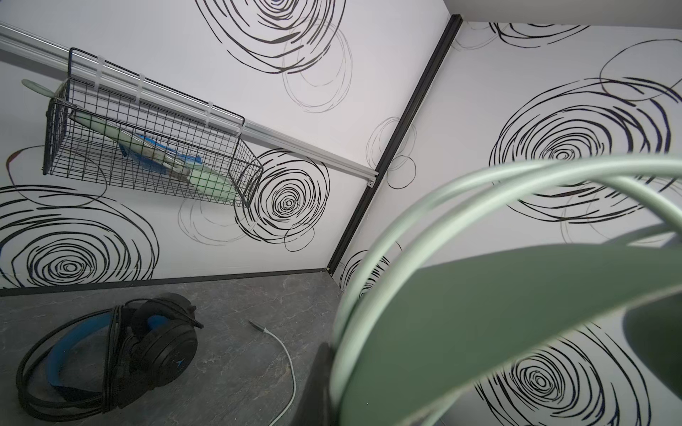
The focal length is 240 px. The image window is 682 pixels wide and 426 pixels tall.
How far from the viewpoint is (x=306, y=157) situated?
2.349 ft

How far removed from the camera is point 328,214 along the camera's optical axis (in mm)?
886

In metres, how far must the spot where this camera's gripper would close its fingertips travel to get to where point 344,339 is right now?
0.023

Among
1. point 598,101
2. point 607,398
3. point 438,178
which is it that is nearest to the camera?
point 607,398

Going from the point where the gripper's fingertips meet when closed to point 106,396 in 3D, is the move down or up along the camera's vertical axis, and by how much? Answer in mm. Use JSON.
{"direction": "down", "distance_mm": 192}

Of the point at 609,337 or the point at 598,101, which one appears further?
the point at 598,101

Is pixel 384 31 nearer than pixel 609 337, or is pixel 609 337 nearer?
pixel 609 337

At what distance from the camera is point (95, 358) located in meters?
0.414

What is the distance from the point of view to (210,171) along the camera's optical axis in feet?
1.357

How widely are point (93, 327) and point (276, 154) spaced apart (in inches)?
19.31

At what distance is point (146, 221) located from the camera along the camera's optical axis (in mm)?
559

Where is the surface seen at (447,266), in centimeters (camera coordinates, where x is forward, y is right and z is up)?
(8.4, 3.8, -1.6)

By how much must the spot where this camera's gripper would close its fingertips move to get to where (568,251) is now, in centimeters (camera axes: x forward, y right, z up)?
(-2.6, 6.7, 4.1)

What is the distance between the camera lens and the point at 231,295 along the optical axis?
0.664 meters

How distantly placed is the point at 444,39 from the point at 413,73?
0.453 feet

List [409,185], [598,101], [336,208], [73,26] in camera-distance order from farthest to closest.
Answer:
[336,208] → [409,185] → [598,101] → [73,26]

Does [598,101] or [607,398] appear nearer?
[607,398]

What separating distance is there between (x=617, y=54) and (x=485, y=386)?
776 millimetres

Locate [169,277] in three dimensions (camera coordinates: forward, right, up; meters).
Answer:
(0.648, -0.460, -0.154)

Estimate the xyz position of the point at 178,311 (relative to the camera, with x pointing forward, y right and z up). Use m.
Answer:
(0.451, -0.303, -0.167)

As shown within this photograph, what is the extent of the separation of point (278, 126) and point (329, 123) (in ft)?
0.510

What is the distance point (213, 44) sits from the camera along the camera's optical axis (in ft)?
1.515

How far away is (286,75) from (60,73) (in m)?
0.377

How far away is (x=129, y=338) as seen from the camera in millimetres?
413

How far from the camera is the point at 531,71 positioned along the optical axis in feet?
2.023

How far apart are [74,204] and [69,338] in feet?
0.789

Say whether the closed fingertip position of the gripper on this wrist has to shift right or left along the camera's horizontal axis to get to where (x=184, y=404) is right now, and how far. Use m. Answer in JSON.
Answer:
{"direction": "left", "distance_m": 0.271}
